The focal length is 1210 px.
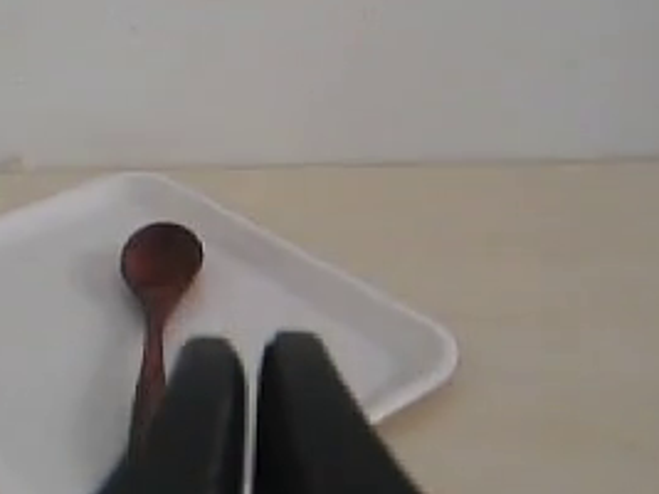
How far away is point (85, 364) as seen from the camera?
0.535 m

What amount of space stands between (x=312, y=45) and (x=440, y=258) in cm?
14.3

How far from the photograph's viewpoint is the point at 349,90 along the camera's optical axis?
68.0 centimetres

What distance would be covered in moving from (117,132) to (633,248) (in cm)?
29.2

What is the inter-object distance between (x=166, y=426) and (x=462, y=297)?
485mm

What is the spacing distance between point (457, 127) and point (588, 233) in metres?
0.104

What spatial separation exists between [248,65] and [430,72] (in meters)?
0.102

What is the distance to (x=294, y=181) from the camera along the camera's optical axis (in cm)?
69.6

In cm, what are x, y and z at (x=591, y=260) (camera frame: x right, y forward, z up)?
(12.7, 60.6, -0.6)

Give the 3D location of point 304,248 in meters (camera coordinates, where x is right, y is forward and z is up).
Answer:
(-0.013, 0.625, -0.001)

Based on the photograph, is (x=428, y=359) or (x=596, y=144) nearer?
(x=428, y=359)

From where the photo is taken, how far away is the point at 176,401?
4.03 inches

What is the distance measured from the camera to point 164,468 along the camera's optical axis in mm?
92

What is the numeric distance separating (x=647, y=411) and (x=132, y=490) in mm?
435

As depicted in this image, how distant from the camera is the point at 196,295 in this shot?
1.918 ft

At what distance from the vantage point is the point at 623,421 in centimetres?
49.5

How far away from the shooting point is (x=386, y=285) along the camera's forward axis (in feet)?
1.940

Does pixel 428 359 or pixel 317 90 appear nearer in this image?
pixel 428 359

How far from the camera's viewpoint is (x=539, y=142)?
69.4cm

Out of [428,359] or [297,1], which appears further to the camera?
[297,1]

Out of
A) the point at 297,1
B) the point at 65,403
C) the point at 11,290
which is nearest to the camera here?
the point at 65,403

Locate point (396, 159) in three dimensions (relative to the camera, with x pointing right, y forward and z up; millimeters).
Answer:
(38, 703, 50)

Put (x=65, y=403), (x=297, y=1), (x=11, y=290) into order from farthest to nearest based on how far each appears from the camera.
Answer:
(x=297, y=1) → (x=11, y=290) → (x=65, y=403)
